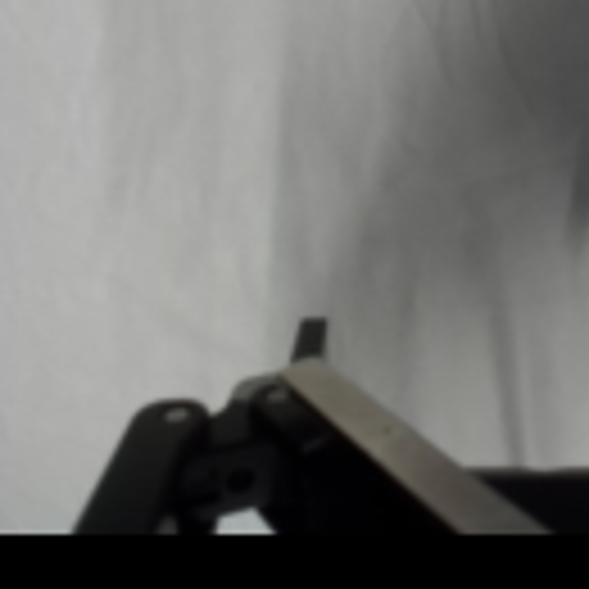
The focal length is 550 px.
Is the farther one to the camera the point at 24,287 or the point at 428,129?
the point at 24,287

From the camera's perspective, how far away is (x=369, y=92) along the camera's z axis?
0.678 ft

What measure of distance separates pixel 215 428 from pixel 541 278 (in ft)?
0.519

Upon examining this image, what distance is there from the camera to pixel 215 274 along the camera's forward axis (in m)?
0.252

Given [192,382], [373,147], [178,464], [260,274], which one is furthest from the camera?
[192,382]

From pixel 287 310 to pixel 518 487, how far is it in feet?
0.560

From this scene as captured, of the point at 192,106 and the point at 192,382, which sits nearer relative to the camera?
the point at 192,106

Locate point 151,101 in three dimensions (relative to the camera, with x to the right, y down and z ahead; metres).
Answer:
(-0.059, -0.081, 0.232)

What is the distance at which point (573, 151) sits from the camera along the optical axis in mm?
193

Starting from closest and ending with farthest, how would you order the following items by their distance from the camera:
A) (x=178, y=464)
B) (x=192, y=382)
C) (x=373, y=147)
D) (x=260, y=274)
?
(x=178, y=464)
(x=373, y=147)
(x=260, y=274)
(x=192, y=382)

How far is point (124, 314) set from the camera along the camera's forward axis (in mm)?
272

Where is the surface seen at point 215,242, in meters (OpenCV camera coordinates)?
(-0.034, -0.023, 0.246)

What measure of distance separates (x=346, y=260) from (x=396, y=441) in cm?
15.0

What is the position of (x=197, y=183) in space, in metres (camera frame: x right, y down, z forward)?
(-0.041, -0.048, 0.239)

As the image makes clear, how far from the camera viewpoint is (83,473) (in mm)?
314

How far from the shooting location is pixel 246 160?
0.230m

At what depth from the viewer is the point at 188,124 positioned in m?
0.231

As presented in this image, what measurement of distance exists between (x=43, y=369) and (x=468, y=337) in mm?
211

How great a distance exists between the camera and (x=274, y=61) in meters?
0.213

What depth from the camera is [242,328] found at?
0.845ft

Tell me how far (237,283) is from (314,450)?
160 millimetres

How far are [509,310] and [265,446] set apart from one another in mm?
151

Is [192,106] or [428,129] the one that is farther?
[192,106]
